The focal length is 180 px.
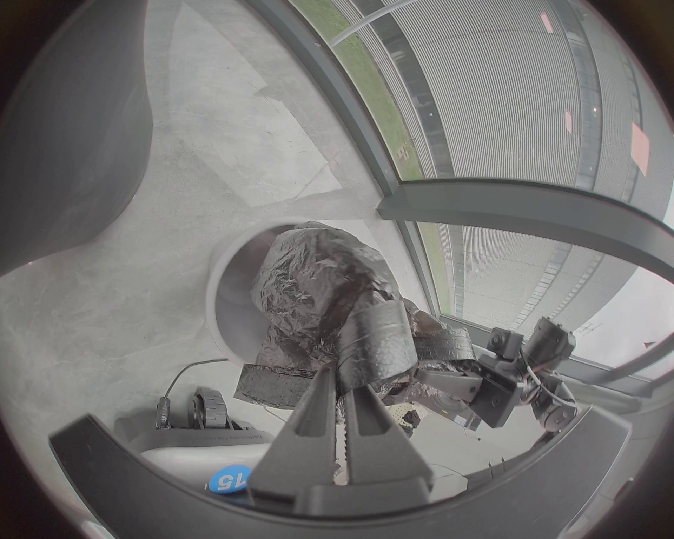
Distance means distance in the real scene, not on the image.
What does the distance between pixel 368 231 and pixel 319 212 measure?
24.1 centimetres

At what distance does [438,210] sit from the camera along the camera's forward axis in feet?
1.71

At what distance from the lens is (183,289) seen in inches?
12.61

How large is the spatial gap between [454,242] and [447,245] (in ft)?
0.16

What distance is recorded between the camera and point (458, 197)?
496 millimetres

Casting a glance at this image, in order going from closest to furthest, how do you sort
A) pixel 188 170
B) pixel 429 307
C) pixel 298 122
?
1. pixel 188 170
2. pixel 298 122
3. pixel 429 307

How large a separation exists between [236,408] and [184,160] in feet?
2.25

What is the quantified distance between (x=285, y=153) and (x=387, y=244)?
0.56 metres

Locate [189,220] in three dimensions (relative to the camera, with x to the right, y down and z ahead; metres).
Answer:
(-0.302, -0.102, 0.305)

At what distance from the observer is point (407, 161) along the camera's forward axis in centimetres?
59.8

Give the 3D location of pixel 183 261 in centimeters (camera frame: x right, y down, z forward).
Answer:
(-32.1, -1.7, 31.2)

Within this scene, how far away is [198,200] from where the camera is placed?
307 millimetres

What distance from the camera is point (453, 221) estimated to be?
52.3 cm

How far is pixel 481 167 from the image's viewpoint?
434 millimetres

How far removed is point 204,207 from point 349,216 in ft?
1.43

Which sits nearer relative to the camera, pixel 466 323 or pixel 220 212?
pixel 220 212

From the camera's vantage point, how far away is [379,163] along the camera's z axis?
589 mm

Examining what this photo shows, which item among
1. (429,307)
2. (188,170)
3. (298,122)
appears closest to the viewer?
(188,170)

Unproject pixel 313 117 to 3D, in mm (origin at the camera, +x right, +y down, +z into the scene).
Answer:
(-67, -437, 425)

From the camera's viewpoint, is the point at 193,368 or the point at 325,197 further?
the point at 325,197

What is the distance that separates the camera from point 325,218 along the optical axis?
1.782ft

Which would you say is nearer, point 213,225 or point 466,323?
point 213,225

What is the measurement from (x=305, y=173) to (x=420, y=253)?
0.76 meters
